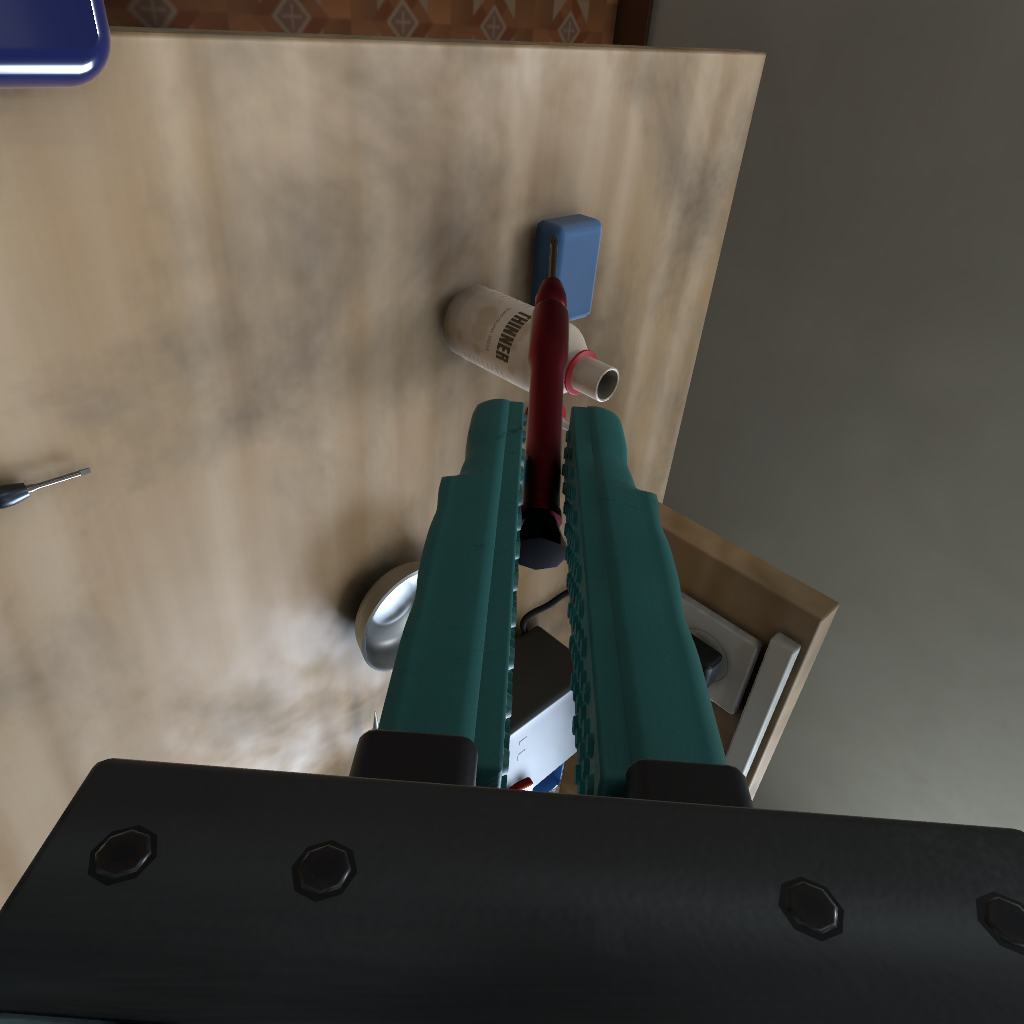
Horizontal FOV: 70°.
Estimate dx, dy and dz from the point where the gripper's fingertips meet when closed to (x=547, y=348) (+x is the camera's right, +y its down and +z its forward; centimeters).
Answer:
(0.1, -2.4, 1.6)

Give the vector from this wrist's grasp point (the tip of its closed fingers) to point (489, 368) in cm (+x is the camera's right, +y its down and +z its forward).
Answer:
(-2.0, -6.1, 23.0)

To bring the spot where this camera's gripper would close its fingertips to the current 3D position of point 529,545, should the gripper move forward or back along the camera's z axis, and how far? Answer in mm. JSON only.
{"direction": "back", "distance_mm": 18}

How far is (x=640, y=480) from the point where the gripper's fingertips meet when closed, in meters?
0.511

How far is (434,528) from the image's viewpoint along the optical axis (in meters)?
0.115

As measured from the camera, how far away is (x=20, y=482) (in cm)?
29.3

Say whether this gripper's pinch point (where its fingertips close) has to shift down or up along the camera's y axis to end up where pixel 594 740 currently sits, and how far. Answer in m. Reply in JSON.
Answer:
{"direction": "down", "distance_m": 0.044}

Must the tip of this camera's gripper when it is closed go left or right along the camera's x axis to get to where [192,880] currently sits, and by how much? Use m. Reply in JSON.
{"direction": "left", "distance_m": 0.031}

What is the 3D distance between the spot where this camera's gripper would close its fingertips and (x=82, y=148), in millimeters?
212

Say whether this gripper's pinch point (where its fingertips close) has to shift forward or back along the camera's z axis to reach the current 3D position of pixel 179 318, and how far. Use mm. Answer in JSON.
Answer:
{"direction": "forward", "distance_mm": 139}

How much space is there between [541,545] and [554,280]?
0.294ft

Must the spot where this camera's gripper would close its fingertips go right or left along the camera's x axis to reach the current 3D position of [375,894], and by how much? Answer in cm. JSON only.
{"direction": "left", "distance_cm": 1.8}

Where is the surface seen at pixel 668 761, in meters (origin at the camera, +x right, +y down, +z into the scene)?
(0.017, 0.026, 0.077)

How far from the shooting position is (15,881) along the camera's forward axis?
15.05 inches

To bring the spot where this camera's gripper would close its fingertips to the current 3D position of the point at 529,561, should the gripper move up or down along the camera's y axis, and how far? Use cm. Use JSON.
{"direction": "down", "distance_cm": 2.8}

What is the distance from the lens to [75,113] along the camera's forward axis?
9.84 inches

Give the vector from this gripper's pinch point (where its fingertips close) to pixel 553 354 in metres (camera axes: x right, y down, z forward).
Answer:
(0.003, -0.022, 0.015)

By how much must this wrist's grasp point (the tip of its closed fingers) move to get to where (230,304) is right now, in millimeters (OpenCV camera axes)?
(-131, -74, 152)
